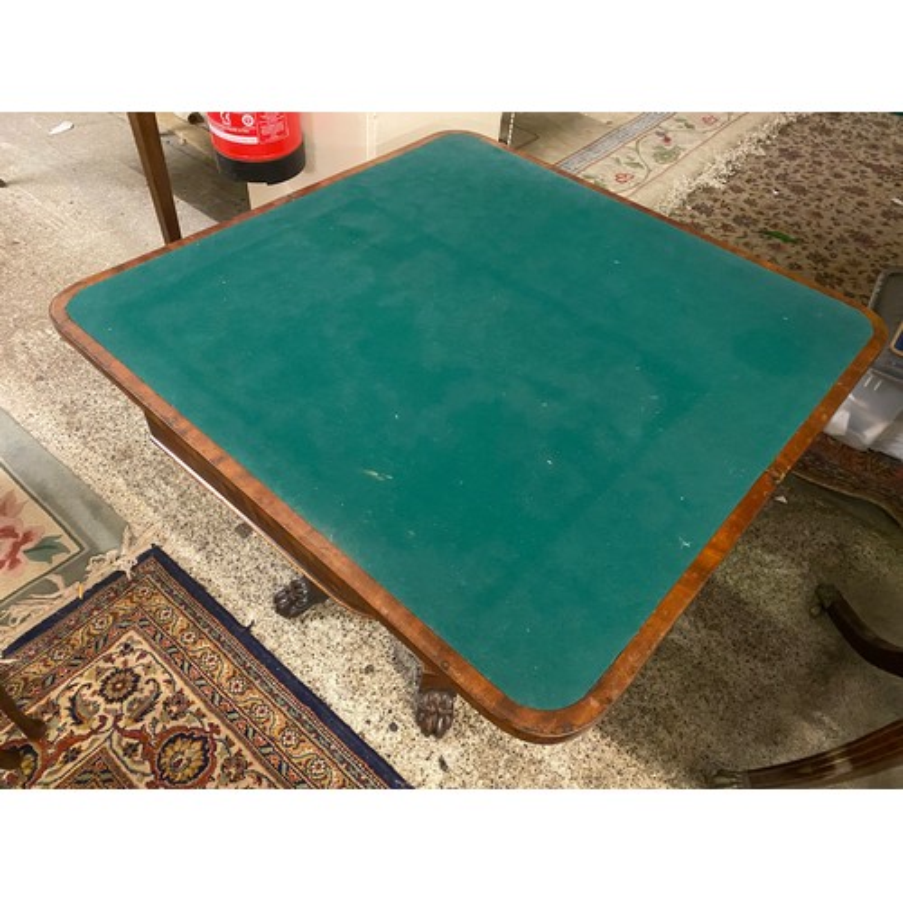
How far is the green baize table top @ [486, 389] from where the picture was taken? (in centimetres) 104.4
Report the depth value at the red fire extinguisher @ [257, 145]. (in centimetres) 156.8
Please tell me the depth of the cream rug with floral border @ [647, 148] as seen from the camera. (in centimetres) 227.1
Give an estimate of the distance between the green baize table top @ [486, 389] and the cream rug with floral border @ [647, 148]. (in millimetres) 1458
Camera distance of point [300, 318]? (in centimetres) 108.3
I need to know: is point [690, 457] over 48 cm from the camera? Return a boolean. true
